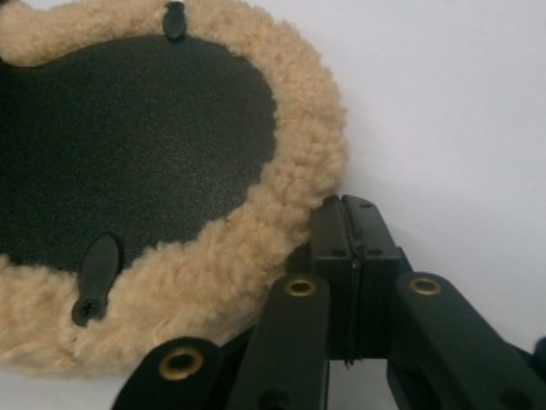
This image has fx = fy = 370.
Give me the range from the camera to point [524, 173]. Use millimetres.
125 millimetres

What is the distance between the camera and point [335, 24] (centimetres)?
17.2 centimetres

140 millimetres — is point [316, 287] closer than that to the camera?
yes

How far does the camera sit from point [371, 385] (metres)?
0.087 metres

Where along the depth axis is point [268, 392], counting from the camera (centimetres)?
4.7 centimetres

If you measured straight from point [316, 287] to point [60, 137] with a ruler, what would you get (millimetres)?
82 millimetres

